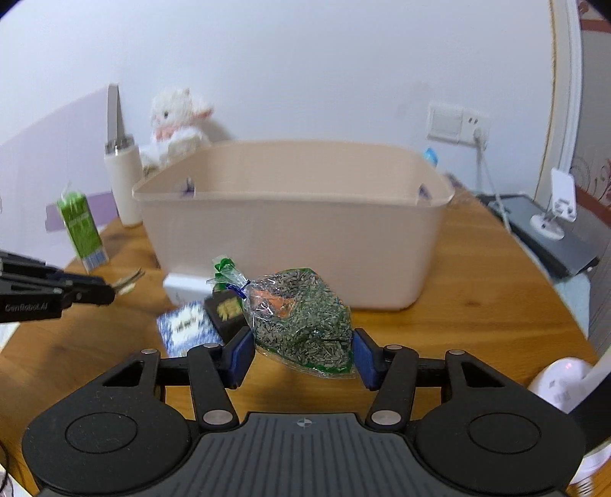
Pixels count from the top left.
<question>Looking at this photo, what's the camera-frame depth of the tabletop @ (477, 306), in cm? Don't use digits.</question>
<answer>Twenty-seven centimetres</answer>
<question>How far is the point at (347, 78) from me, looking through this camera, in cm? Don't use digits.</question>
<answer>Fifty-three centimetres</answer>
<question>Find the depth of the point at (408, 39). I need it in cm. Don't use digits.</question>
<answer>Forty-six centimetres</answer>
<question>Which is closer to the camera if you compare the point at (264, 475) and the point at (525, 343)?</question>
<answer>The point at (264, 475)</answer>
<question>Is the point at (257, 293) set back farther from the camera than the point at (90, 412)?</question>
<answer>Yes</answer>
